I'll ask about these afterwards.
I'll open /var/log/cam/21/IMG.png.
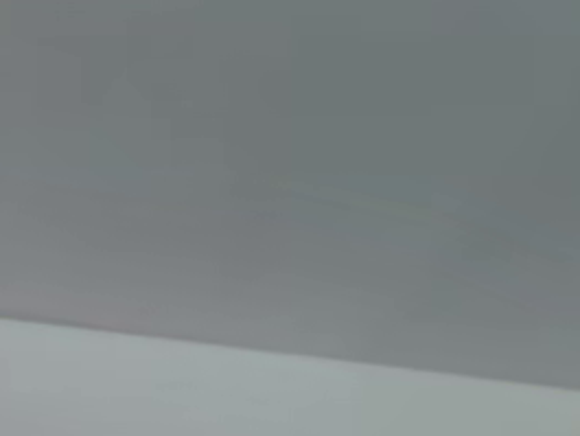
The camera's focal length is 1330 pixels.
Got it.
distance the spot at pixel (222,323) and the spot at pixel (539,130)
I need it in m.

0.131m.

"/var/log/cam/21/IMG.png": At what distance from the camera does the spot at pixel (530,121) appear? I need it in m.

0.467m.

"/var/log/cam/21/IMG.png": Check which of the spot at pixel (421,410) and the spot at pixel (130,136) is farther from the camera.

The spot at pixel (421,410).

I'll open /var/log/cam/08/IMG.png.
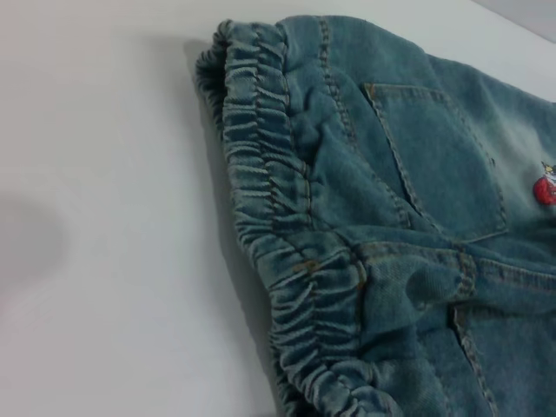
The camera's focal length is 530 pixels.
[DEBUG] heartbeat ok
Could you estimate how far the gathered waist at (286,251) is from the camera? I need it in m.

0.272m.

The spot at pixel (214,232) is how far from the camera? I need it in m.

0.282m.

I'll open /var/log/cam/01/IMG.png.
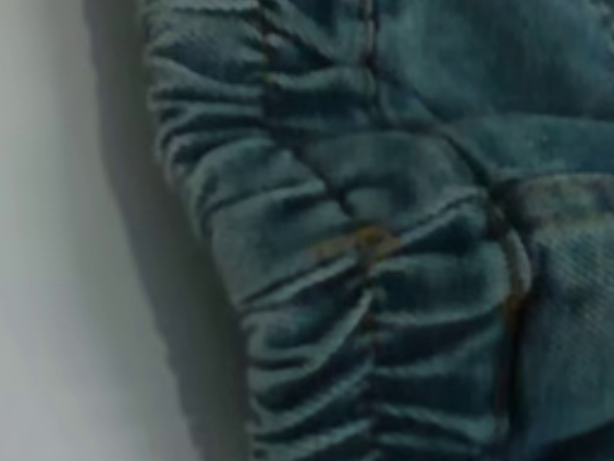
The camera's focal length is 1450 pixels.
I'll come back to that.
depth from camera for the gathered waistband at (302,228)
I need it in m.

0.229m.

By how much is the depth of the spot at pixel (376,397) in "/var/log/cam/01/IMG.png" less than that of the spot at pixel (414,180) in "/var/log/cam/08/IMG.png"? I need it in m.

0.150m.

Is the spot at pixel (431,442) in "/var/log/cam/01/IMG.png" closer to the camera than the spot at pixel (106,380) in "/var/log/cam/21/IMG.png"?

Yes.

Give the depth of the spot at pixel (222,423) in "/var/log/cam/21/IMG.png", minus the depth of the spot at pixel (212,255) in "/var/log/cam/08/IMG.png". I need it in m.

0.201m.

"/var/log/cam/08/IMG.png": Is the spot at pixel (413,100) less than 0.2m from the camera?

No.

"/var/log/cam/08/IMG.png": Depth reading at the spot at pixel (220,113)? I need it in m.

0.310m.

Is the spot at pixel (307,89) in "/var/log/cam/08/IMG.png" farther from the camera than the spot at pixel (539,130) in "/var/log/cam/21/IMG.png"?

No.

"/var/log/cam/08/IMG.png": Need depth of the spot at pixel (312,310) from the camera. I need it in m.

0.263m.

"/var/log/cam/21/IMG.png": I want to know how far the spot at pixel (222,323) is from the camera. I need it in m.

0.491m.

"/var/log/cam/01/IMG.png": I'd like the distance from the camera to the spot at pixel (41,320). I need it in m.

0.228m.

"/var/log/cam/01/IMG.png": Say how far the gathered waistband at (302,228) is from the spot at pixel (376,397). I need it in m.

0.029m.

